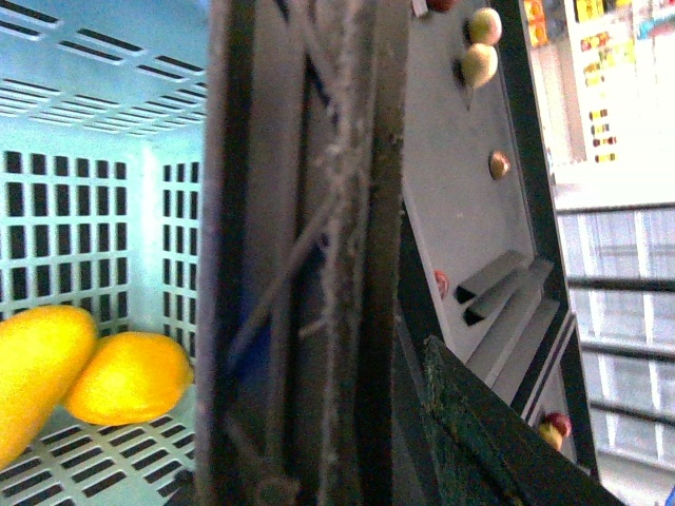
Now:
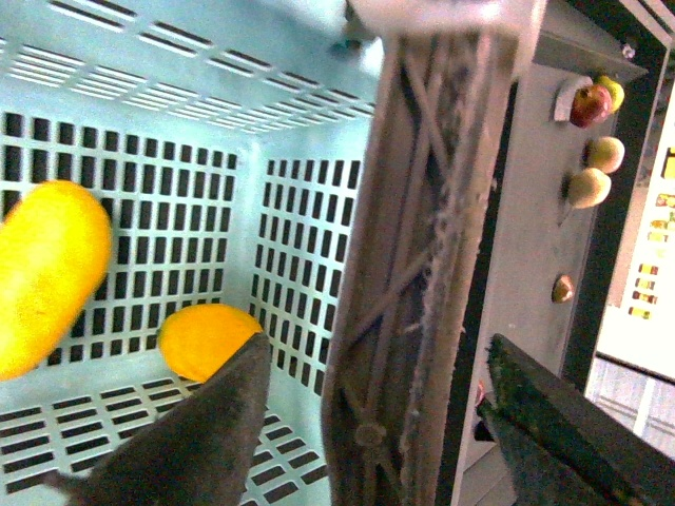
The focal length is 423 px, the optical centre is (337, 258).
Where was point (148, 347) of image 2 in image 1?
hidden
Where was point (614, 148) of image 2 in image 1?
[489, 17]
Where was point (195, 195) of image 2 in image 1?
[80, 213]
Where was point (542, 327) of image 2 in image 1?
[494, 206]
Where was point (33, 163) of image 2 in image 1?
out of view
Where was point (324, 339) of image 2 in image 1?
hidden
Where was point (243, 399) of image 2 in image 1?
on the gripper
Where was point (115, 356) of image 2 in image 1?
hidden
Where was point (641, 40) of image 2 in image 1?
out of view
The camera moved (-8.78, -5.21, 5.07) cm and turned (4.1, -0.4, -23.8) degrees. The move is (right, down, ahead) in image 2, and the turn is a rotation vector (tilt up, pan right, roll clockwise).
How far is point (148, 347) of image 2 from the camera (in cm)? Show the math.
In image 1: hidden, so can't triangulate
Estimated depth ≈ 33.5 cm
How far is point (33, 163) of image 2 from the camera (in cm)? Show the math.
In image 1: out of view, so can't triangulate
Estimated depth ≈ 25.8 cm
